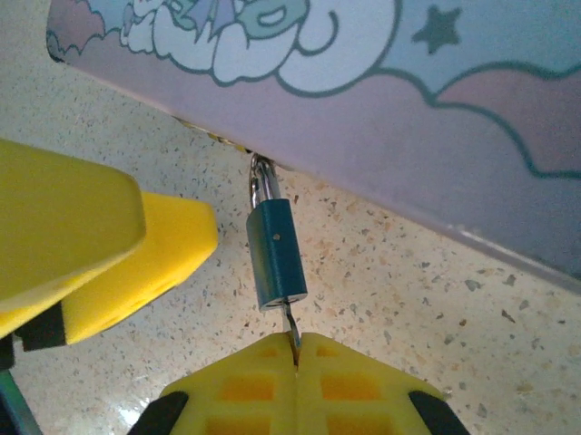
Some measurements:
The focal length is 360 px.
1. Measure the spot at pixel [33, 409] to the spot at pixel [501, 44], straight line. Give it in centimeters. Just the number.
38.8
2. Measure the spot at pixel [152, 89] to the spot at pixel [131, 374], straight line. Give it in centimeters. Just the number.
19.0
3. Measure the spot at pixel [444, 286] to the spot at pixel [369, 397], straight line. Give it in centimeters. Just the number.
5.4
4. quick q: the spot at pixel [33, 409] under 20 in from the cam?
Yep
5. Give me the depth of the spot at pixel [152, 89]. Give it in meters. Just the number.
0.077
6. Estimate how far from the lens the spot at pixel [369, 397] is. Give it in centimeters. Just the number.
7.0
